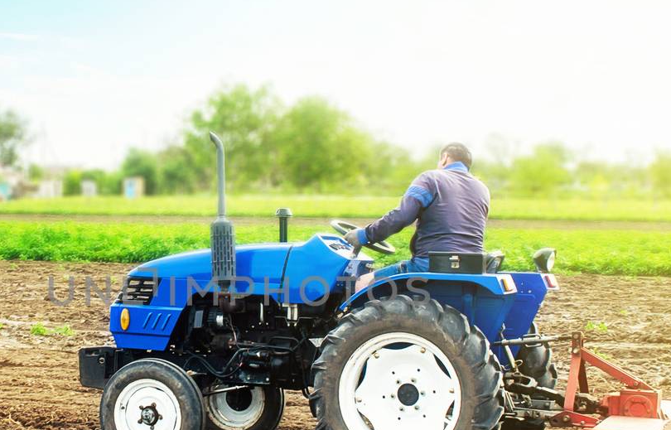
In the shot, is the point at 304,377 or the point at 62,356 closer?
the point at 304,377

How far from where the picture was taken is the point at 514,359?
596 centimetres

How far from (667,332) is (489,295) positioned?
5.97 metres

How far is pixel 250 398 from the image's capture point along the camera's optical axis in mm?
6425

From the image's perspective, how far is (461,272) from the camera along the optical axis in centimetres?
531

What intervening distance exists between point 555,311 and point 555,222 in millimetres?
20727

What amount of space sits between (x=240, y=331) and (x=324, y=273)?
72cm

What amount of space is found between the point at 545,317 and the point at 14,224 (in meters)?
16.3

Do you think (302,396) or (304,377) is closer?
(304,377)

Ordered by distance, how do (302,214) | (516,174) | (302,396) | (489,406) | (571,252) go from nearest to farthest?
(489,406) → (302,396) → (571,252) → (302,214) → (516,174)

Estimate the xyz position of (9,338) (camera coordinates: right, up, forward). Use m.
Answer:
(-3.31, -1.25, 9.92)

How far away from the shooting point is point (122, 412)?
18.6 ft

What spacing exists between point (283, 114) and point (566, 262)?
208 feet

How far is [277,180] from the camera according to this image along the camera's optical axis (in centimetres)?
7827

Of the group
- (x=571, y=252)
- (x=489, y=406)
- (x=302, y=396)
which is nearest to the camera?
(x=489, y=406)

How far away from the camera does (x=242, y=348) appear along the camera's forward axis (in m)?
5.76

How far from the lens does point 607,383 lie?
8497mm

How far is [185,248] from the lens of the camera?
56.5 feet

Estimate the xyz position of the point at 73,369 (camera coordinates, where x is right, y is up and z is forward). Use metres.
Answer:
(-2.28, -1.35, 8.55)

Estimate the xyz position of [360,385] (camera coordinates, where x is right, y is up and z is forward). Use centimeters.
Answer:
(13, -89, 523)

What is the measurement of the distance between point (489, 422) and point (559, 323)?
6475 millimetres

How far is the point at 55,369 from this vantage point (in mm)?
8569

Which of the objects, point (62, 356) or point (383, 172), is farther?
point (383, 172)
